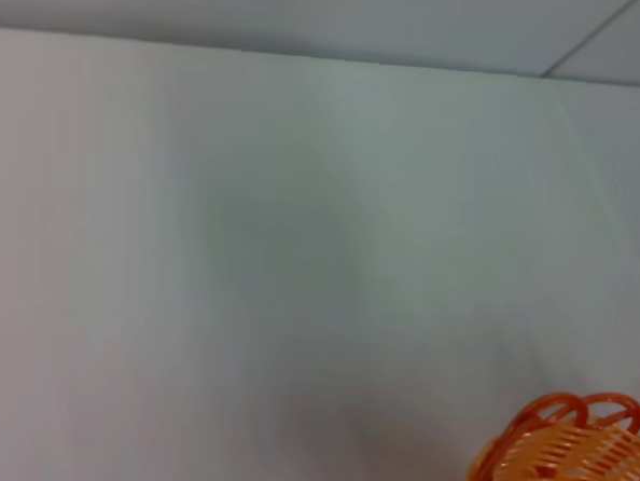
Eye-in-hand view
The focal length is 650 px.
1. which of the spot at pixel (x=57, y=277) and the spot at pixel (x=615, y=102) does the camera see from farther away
In this photo, of the spot at pixel (x=57, y=277) and the spot at pixel (x=615, y=102), the more distant one is the spot at pixel (x=615, y=102).
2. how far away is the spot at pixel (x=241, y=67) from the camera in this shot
The image puts the spot at pixel (x=241, y=67) at a depth of 352 mm.
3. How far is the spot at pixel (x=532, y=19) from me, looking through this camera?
The spot at pixel (x=532, y=19) has a depth from the camera of 425 mm.
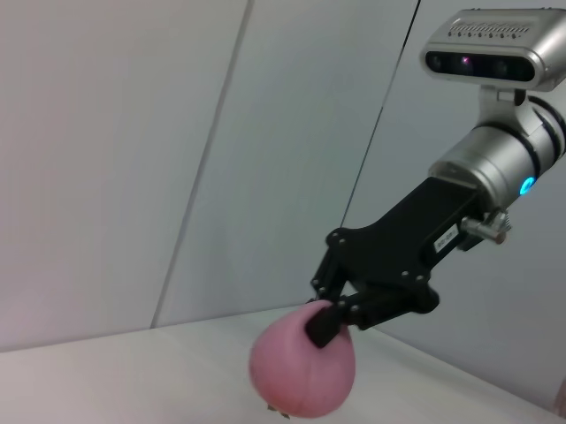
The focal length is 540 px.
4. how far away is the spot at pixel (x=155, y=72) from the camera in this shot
The image puts the spot at pixel (x=155, y=72) at a depth of 489 mm.
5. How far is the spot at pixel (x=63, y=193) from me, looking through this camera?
The spot at pixel (x=63, y=193) has a depth from the camera of 452 mm.
